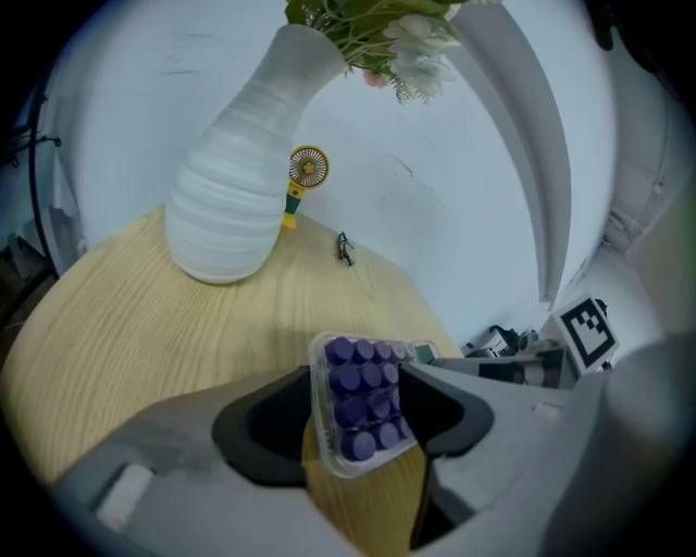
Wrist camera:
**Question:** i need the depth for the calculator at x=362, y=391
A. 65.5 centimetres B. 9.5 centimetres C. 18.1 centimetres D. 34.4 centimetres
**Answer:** B

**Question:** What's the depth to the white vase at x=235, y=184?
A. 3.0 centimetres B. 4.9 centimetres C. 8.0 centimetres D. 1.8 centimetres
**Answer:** C

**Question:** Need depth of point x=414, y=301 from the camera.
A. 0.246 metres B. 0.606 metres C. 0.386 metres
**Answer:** C

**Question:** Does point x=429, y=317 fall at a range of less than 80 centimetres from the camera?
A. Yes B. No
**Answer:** A

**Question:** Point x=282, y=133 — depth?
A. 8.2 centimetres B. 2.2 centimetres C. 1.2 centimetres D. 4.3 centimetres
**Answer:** A

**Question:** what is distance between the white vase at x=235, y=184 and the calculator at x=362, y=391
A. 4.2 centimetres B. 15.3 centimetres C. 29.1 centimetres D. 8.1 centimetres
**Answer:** B

